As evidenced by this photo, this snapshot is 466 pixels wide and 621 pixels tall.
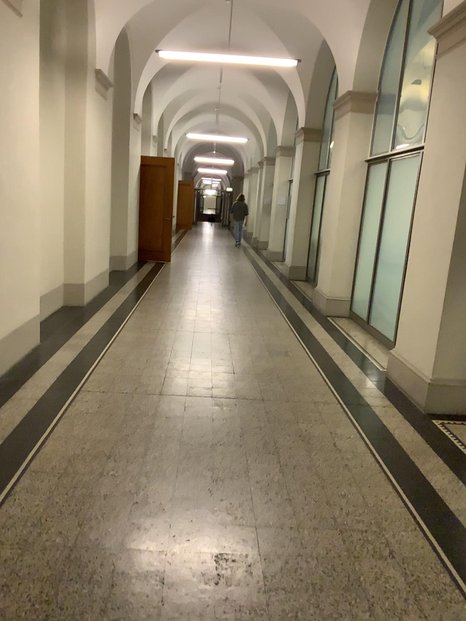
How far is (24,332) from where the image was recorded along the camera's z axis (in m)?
4.59

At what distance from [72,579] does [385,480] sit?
5.79 ft

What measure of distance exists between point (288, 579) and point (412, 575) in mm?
542

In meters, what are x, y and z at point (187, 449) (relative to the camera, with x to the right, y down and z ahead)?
(-0.29, 0.86, 3.16)

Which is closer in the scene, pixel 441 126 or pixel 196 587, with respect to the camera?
pixel 196 587

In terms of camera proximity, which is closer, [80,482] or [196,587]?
[196,587]

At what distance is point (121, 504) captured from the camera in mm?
2531

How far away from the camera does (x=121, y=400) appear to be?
3797 millimetres

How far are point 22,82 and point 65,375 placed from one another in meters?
2.28

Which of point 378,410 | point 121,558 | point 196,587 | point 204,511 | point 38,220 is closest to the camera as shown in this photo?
point 196,587

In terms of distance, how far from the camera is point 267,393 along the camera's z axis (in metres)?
4.17

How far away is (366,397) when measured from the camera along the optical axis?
167 inches

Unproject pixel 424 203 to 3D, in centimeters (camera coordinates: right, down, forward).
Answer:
(160, -88, 434)

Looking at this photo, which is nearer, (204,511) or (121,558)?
(121,558)

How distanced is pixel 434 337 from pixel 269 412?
1360 millimetres

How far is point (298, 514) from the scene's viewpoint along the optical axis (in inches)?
101

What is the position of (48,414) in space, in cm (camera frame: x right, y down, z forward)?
(-124, 71, 346)

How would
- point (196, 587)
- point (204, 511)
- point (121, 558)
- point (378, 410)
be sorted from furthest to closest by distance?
point (378, 410)
point (204, 511)
point (121, 558)
point (196, 587)

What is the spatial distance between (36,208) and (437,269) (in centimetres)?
347

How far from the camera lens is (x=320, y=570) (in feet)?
7.15

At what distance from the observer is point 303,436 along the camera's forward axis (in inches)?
136

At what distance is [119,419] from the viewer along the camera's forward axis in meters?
3.48

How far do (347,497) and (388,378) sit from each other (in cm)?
222
